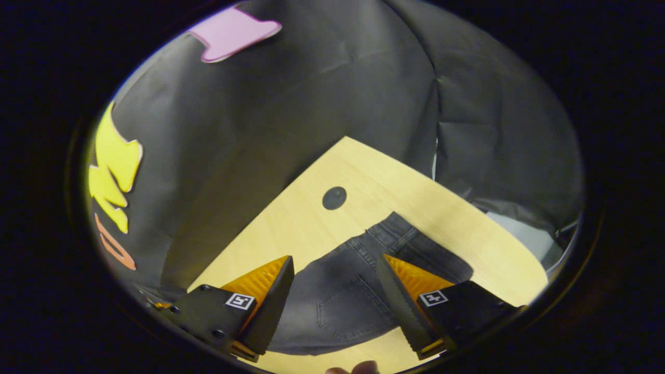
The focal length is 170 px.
Along the camera's viewing axis, the surface at 342,245 is 253 mm out.
As far as I can tell, the surface at 302,250 is 291 mm from the camera.
Comparing how far the surface at 364,222 and the surface at 355,297 are from the camera, the farther is the surface at 364,222.
Checking the surface at 442,148 against the surface at 284,144, the farther from the camera turns out to be the surface at 442,148.
In this image, the depth of the surface at 438,262 is roughly 167 mm.
The surface at 284,144 and the surface at 355,297 are 351 mm apart.
